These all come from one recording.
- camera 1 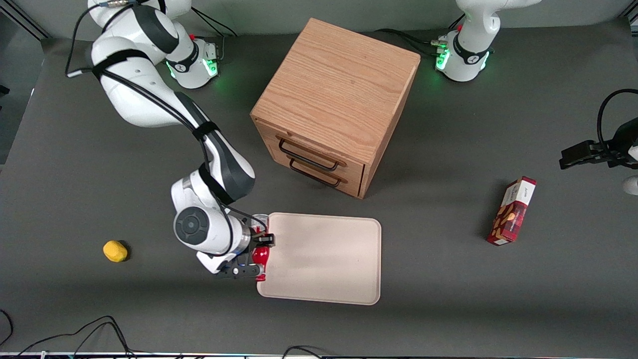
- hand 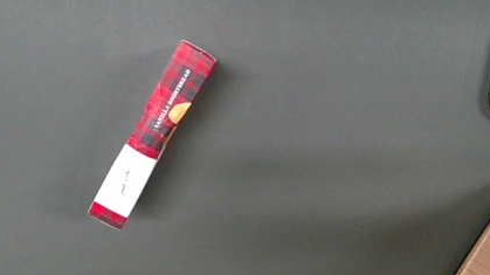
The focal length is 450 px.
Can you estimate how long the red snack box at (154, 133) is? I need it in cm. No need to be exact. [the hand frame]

Looks like 22 cm.

